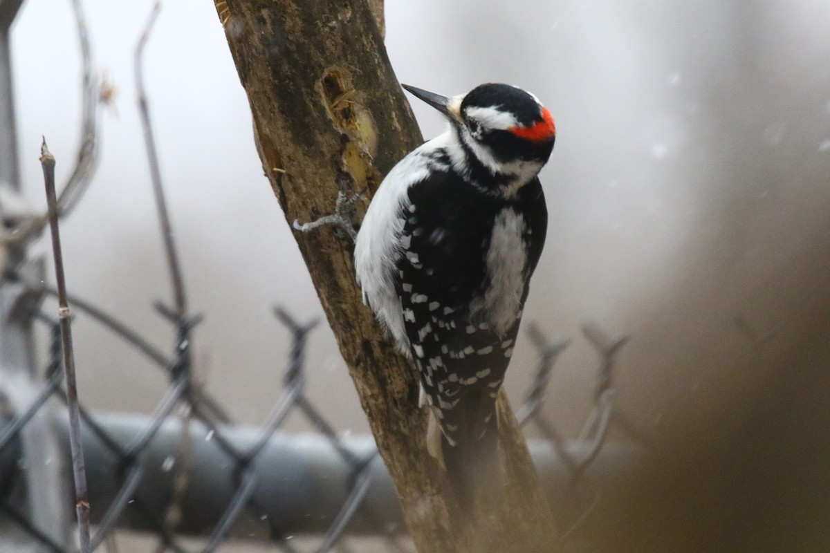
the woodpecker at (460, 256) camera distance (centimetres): 50.1
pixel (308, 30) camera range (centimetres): 43.2
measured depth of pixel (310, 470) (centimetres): 47.6
